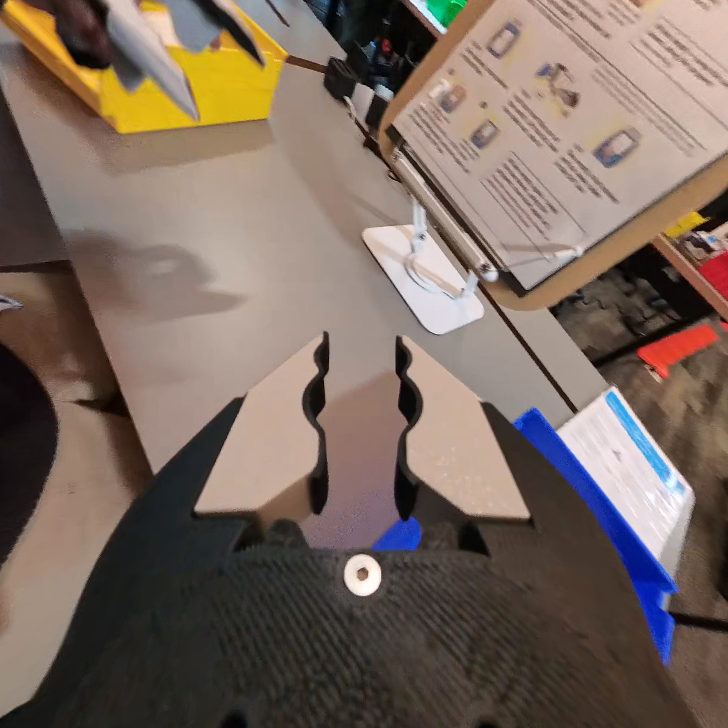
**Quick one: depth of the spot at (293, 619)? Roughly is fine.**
~4 centimetres

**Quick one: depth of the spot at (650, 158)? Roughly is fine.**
~29 centimetres

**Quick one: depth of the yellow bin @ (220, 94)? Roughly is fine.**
~46 centimetres

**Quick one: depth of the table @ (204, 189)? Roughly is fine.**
~42 centimetres

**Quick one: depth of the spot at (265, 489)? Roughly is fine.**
~7 centimetres

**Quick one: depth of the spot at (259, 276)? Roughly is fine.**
~39 centimetres

